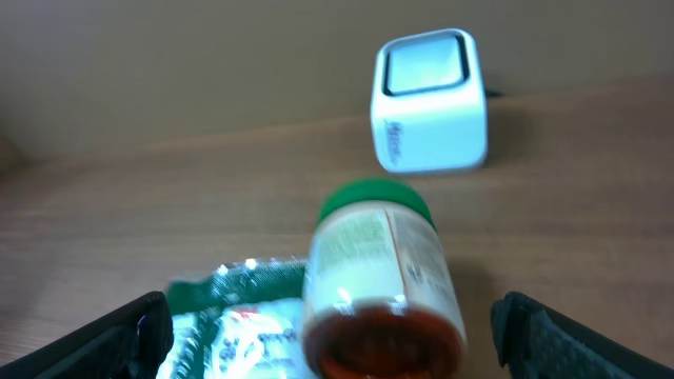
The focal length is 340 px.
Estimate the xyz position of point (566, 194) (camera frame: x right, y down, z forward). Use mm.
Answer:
(155, 3, 231)

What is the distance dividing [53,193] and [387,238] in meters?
0.58

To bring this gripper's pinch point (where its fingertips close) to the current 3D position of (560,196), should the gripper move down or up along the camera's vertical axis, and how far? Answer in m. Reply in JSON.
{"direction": "up", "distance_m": 0.030}

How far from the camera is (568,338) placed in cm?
7.0

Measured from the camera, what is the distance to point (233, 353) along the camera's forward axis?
170 mm

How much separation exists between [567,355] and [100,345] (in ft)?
0.32

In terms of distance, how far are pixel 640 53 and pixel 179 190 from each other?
0.51 metres

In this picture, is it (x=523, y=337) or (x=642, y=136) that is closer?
(x=523, y=337)

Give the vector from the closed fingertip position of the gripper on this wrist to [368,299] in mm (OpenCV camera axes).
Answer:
(11, 4, 24)

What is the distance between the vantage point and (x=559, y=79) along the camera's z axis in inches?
14.38

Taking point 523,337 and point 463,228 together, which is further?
point 463,228

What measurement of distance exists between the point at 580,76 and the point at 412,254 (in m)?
0.35

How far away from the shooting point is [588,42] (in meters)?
0.34

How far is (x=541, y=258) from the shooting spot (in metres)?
0.19

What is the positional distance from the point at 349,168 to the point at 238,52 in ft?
0.79

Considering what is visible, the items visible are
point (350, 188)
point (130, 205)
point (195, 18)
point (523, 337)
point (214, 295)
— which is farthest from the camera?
point (195, 18)

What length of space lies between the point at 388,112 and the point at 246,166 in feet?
0.65

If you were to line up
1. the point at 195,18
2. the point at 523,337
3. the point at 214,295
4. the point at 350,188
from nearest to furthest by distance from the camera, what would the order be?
the point at 523,337
the point at 350,188
the point at 214,295
the point at 195,18

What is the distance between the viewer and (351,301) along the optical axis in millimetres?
121

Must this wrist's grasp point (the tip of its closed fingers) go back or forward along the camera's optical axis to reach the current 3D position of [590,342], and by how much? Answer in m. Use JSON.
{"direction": "back", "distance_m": 0.030}

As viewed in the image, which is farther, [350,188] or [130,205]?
[130,205]

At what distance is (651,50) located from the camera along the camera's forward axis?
1.078 ft

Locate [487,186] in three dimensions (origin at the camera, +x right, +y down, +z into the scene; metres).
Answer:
(0.113, -0.003, 0.259)

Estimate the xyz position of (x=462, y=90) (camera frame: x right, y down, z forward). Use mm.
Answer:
(97, -78, 266)

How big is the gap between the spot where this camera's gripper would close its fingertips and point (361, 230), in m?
0.06

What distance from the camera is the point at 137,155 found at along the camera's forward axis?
0.56m

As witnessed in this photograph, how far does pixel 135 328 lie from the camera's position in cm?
8.1
